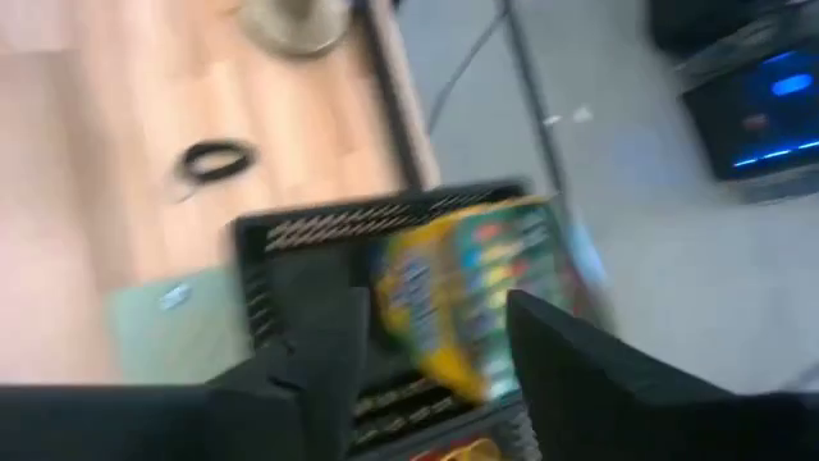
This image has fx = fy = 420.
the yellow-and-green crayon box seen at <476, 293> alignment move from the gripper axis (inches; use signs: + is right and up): (0.6, -0.8)
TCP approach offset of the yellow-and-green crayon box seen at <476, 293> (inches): 1.6
